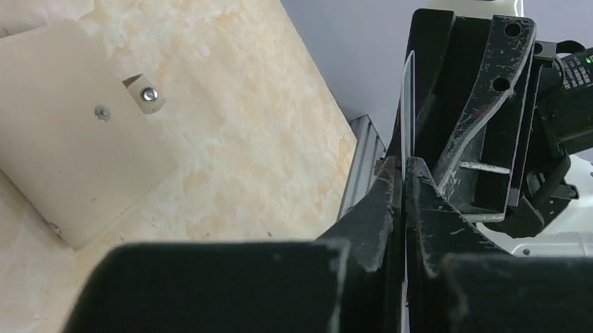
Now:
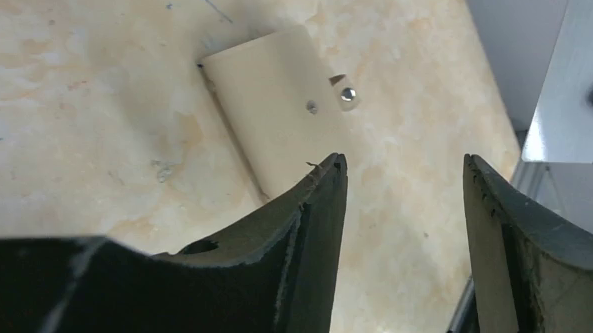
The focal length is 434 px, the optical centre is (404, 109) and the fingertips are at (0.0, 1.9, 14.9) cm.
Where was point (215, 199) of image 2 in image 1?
out of view
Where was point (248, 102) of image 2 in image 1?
[3, 115]
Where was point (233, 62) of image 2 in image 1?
out of view
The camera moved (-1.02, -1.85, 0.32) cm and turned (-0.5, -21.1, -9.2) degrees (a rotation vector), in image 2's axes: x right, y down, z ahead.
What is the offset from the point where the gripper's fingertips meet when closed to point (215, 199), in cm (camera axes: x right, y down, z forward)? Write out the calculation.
In image 1: out of view, so can't triangulate
Depth ≈ 23.7 cm
Right of the camera = (x − centre x) × depth / focal length = (215 − 404) × 23.7 / 434 = -10.3 cm
Down from the camera = (y − centre y) × depth / focal length = (199 − 109) × 23.7 / 434 = 4.9 cm
Offset = (right, down, depth) − fingertips = (-10.3, 4.9, 23.7) − (0.0, 1.9, 14.9) = (-10.3, 3.0, 8.8) cm
Between the fingers? no
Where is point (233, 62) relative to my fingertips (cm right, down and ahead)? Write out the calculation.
In image 1: out of view, so can't triangulate
Depth ≈ 24.0 cm
Right of the camera = (x − centre x) × depth / focal length = (233 − 404) × 24.0 / 434 = -9.5 cm
Down from the camera = (y − centre y) × depth / focal length = (62 − 109) × 24.0 / 434 = -2.6 cm
Offset = (right, down, depth) − fingertips = (-9.5, -2.6, 24.0) − (0.0, 1.9, 14.9) = (-9.5, -4.5, 9.1) cm
Between the fingers? no
